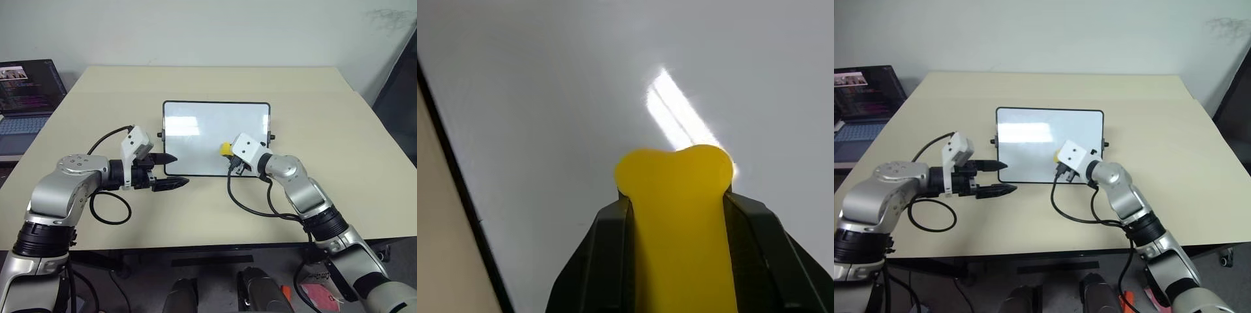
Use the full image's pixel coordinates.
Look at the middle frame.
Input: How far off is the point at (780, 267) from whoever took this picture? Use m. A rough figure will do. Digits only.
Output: 0.06
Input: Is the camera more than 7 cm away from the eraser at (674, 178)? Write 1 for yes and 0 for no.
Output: 1
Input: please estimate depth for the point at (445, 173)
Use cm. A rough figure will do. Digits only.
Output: 14
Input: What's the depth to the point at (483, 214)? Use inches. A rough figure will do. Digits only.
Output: 5
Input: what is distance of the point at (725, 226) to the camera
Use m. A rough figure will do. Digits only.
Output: 0.09
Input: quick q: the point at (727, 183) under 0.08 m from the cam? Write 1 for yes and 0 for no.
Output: 0
